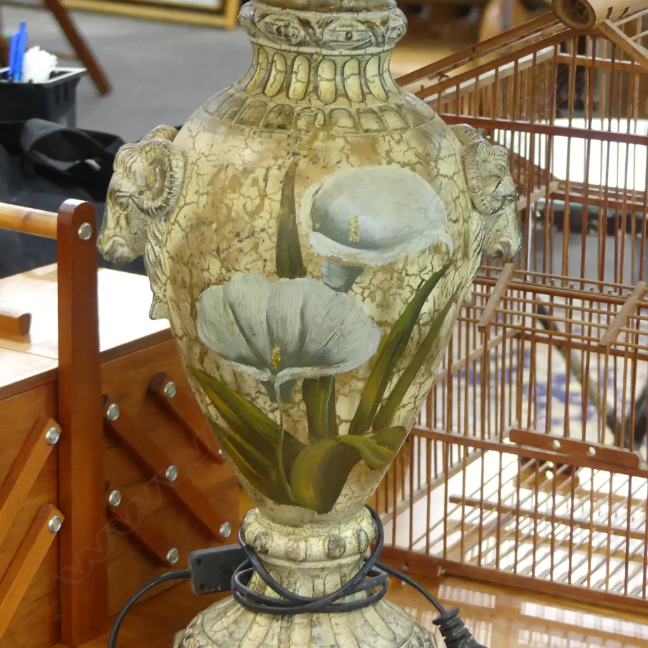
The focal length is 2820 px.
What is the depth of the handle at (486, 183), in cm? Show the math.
Endpoints: (475, 129), (509, 258)
Physical size ≈ 8.9 cm
Apparent size = √((509 − 475)² + (258 − 129)²) = 133 px
Distance = focal length × physical size / apparent size = 2820 × 8.9 / 133 = 188.7 cm
